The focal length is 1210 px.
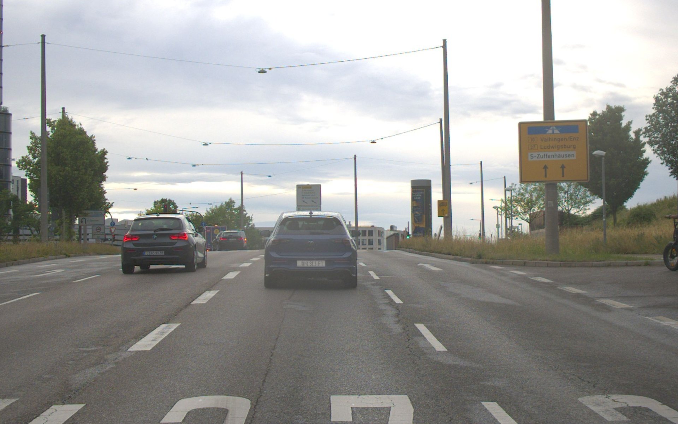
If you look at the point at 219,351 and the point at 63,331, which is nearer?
the point at 219,351

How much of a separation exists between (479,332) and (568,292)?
7008 mm

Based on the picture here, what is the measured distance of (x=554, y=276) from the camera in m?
25.8

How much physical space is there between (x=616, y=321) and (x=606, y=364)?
459 centimetres

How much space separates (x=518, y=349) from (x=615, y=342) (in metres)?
1.40

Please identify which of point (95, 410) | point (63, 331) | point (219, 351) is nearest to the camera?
point (95, 410)

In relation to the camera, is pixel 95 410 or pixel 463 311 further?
pixel 463 311

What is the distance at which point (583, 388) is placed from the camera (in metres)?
10.1

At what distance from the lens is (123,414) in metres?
8.92

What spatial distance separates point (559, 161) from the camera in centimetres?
3531

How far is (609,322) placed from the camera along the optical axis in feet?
52.9

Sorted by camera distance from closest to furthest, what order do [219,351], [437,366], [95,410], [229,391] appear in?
[95,410]
[229,391]
[437,366]
[219,351]

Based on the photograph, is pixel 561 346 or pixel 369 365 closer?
pixel 369 365

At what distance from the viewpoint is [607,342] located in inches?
542

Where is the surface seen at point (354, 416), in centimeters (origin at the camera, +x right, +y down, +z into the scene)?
(13, 153, 894)

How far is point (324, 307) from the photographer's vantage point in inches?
725

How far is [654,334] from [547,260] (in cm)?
1632

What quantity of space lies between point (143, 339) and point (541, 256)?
19.2 m

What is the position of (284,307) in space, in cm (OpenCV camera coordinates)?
(-80, 151, 1845)

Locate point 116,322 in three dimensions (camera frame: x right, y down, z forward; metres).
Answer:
(-2.97, 1.53, 16.28)

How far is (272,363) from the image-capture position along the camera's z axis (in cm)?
1185

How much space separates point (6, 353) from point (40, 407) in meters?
3.70

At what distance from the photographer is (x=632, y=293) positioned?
20811mm
